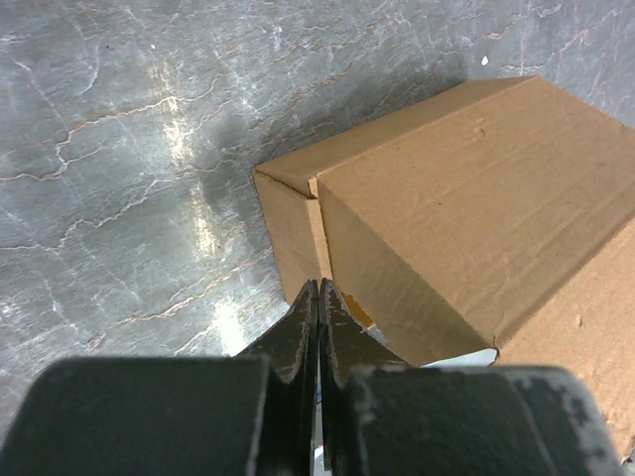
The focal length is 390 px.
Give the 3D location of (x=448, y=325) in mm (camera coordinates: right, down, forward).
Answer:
(42, 29, 131)

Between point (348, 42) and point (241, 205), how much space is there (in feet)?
0.335

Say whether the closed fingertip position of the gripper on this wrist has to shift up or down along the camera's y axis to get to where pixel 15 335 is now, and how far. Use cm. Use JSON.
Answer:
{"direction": "down", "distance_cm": 1.9}

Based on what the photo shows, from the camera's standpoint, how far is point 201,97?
16.7cm

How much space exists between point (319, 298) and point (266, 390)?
88mm

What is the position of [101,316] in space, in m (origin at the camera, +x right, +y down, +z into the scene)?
(-0.099, 0.035, 0.173)

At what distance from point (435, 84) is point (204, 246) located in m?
0.180

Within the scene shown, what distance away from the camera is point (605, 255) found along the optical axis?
148 millimetres

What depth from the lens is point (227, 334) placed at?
0.221 metres

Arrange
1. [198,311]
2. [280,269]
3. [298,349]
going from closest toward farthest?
[298,349]
[198,311]
[280,269]

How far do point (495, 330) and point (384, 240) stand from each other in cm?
4.7

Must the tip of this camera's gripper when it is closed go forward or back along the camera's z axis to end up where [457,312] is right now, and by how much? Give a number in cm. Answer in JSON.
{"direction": "back", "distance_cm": 2.4}

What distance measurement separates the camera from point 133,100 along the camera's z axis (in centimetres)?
15.1

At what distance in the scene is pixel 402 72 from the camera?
0.233 meters

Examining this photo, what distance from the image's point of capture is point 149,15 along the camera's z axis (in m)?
0.144

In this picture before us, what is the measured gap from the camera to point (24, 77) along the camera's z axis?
12.9cm

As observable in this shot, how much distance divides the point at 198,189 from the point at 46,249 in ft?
0.211

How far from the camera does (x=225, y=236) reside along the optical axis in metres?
0.198

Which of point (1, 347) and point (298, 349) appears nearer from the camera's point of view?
point (298, 349)

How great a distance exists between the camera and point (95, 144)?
14.8 cm

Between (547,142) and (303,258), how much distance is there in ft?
0.435

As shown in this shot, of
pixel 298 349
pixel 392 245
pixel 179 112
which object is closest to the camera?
pixel 298 349

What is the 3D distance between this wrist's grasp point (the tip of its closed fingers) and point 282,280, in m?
0.083

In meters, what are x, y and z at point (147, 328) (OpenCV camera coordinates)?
(-0.086, 0.044, 0.189)

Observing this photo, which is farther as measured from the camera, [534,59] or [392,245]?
[534,59]

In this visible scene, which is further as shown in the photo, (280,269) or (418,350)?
(280,269)

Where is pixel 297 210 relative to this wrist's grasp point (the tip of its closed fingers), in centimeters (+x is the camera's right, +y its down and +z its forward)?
(-0.9, -3.2, 2.0)
